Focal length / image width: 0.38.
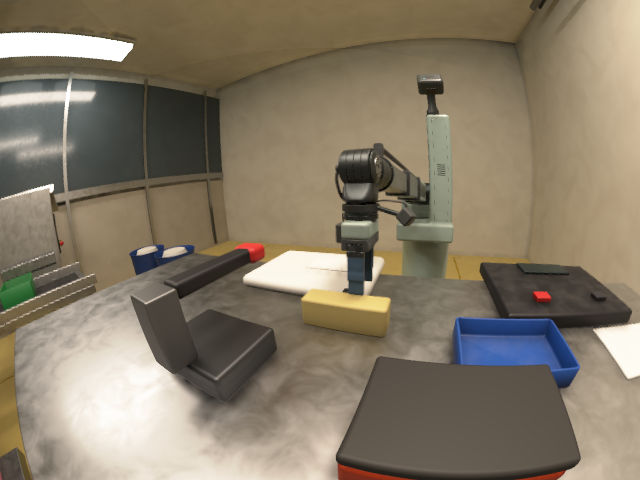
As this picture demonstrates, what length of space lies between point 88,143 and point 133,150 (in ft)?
2.463

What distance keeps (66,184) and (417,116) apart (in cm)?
468.7

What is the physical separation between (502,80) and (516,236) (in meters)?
2.209

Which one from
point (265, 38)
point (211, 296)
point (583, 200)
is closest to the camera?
point (211, 296)

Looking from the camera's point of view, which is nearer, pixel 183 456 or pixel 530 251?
pixel 183 456

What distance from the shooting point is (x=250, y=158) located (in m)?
4.100

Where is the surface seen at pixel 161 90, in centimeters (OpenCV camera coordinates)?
(-257.7, -243.0, 286.0)

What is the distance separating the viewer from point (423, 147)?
2.945 meters

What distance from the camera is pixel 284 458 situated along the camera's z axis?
0.611 ft

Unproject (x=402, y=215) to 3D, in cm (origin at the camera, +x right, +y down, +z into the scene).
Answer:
(13.7, -4.1, 38.8)

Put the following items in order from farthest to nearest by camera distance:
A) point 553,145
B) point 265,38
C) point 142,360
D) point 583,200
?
point 265,38
point 553,145
point 583,200
point 142,360

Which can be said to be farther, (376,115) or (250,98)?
(250,98)

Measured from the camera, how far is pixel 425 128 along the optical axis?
112.62 inches

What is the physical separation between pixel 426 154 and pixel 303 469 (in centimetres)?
343.6

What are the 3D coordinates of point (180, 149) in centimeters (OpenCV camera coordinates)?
(-235.4, -152.7, 346.8)

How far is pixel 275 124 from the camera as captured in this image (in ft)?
12.259

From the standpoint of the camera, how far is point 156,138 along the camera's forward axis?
9.842 feet

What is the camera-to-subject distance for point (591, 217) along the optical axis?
1160mm

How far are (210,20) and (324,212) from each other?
3.203 m

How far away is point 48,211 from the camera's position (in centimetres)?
117.1

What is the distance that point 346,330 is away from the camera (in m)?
0.417

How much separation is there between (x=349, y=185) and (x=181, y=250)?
2296 mm

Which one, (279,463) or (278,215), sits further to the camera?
(278,215)
